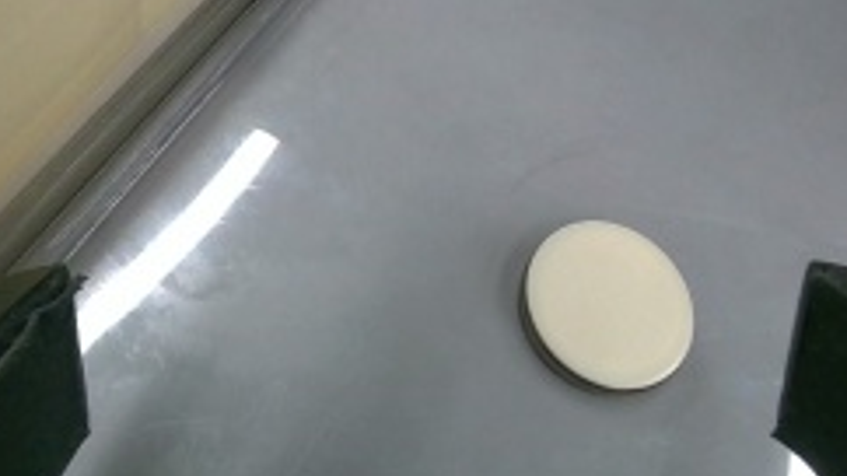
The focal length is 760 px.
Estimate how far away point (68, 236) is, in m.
0.138
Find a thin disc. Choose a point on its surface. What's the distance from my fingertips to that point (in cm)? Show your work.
Where the fingertips would meet: pixel (422, 295), depth ≈ 11.4 cm
Thin disc: pixel (607, 302), depth ≈ 15.0 cm
Forward = object depth - fingertip depth = 15.0 - 11.4 = 3.6 cm
Right of the fingertips ≈ 4.0 cm
Down from the fingertips ≈ 0.4 cm
Distance = sqrt(forward^2 + right^2 + down^2) = sqrt(3.6^2 + 4.0^2 + 0.4^2) = 5.4 cm
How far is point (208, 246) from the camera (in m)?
0.143
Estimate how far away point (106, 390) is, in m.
0.128
